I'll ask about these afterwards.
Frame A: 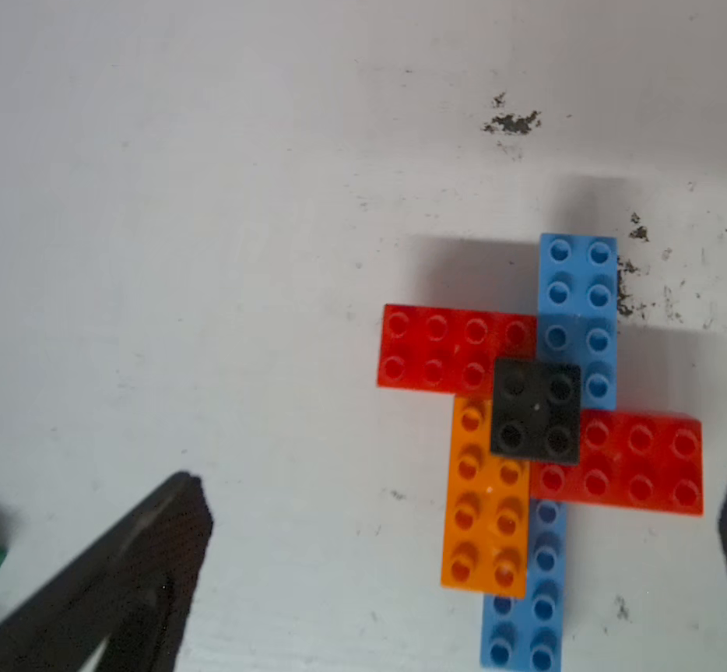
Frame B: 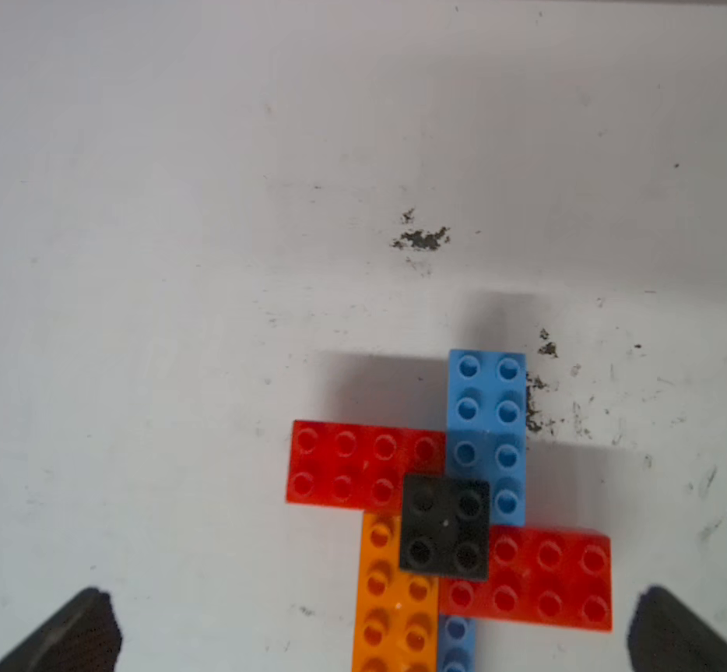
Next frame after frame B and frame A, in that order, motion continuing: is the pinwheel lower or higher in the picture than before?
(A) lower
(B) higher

(B) higher

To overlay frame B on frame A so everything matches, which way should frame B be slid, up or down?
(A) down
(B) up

(B) up

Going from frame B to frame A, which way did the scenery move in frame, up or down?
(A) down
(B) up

(B) up

